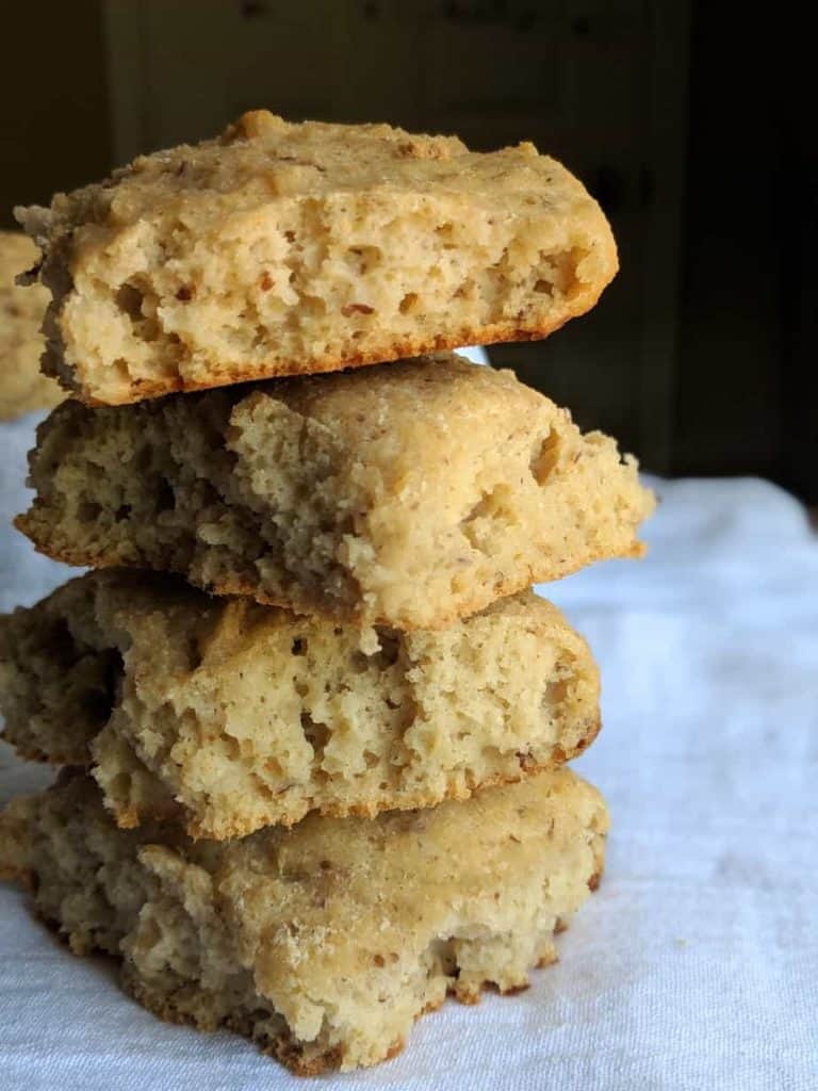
length of the baked bread at (x=341, y=489)	9.0 centimeters
depth at the baked bread at (x=341, y=489)	27.0 centimeters
